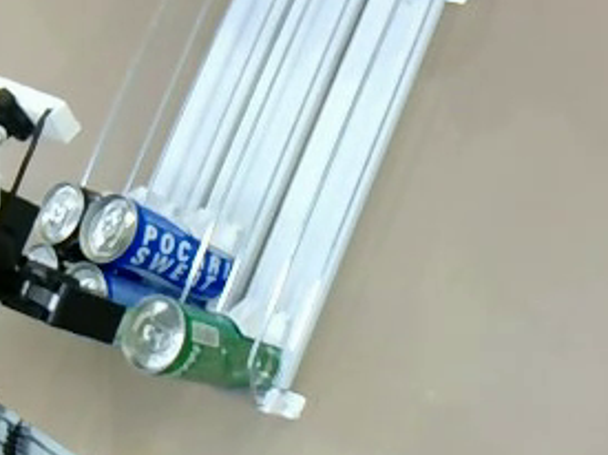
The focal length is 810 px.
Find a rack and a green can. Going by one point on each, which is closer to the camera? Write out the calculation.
Rack: at (261, 153), depth ~ 67.4 cm
Green can: at (173, 341), depth ~ 51.2 cm
Comparison: 51.2 < 67.4
Closer to the camera: green can
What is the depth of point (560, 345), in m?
0.537
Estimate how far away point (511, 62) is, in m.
0.589
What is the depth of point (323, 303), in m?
0.626
